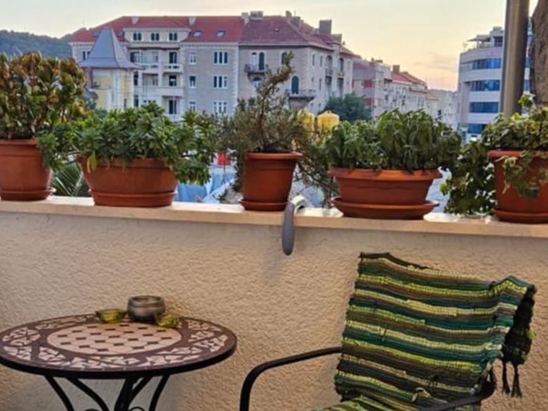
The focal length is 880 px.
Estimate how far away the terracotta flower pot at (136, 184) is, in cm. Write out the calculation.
Endpoints: (87, 186), (177, 182)
Real span ≈ 27.6 cm
Span in the image = sqrt((177 - 87)^2 + (186 - 182)^2) = 90 px
Depth = focal length * real span / span in the image = 880 * 27.6 / 90 = 269.9 cm
